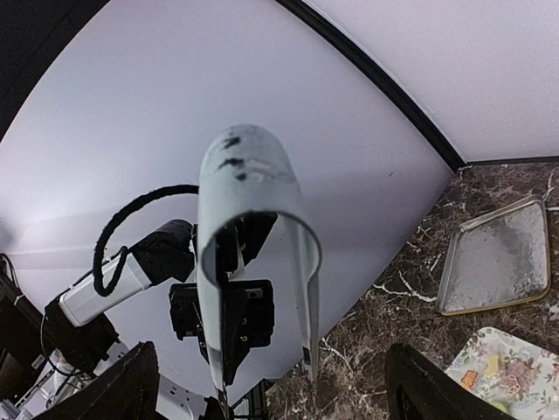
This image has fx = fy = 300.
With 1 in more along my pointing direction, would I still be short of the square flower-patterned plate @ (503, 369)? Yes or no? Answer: yes
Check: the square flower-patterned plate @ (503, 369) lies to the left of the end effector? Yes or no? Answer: no
